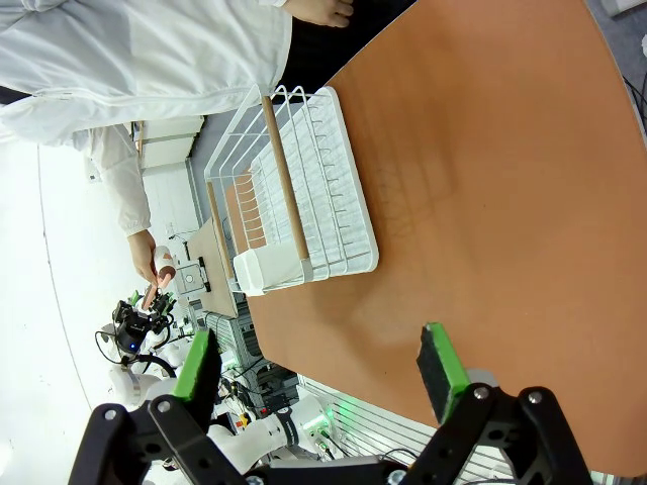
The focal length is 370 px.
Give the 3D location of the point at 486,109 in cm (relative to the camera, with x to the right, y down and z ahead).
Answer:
(18.1, -15.6, 36.1)

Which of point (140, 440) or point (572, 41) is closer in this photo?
point (140, 440)

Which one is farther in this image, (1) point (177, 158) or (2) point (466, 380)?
(1) point (177, 158)

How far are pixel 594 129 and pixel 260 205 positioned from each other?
2.921ft

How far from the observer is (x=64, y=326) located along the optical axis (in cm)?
292.4

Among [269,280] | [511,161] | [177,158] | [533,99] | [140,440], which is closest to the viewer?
[140,440]

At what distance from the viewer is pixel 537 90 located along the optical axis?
0.300m

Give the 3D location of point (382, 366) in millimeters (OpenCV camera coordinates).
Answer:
(105, 209, 629)

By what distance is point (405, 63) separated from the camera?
452 mm

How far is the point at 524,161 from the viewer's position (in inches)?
13.16

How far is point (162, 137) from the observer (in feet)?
11.856

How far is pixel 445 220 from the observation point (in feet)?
1.483

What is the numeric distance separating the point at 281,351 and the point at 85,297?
9.993 feet

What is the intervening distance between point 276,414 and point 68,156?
3.863 m

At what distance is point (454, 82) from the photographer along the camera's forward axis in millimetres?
390

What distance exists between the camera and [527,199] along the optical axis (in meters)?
0.341

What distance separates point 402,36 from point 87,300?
3.754 m

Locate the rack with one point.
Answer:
(304, 193)
